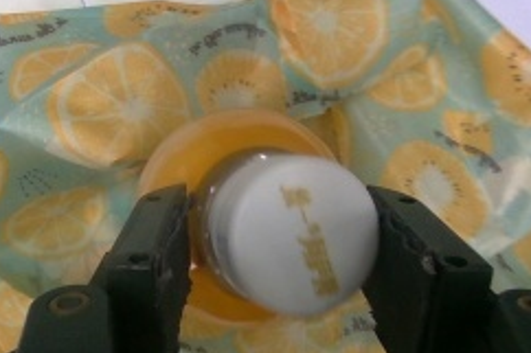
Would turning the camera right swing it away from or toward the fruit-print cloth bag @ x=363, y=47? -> toward
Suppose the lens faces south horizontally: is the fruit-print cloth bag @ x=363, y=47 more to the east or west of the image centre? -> west
